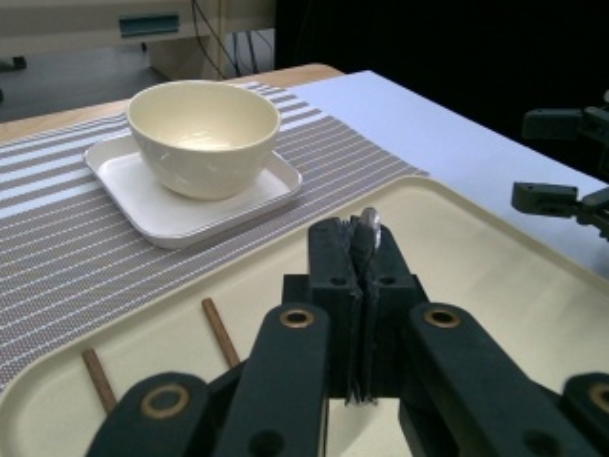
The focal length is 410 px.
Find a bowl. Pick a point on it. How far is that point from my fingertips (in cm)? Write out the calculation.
Where the fingertips would meet: pixel (338, 255), depth: about 11.4 cm
Bowl: pixel (202, 122), depth: about 37.9 cm
Ahead = object depth - fingertip depth = 37.9 - 11.4 = 26.5 cm
Right of the fingertips: about -10.2 cm
Down from the fingertips: about -10.4 cm
Straight-line distance = sqrt(ahead^2 + right^2 + down^2) = sqrt(26.5^2 + (-10.2)^2 + (-10.4)^2) = 30.2 cm
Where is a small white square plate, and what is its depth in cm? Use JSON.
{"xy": [176, 219], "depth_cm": 32.5}
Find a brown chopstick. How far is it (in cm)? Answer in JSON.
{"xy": [208, 305], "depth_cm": 26.2}
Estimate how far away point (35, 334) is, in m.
0.24
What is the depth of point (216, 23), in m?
1.56
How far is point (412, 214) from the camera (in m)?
0.38
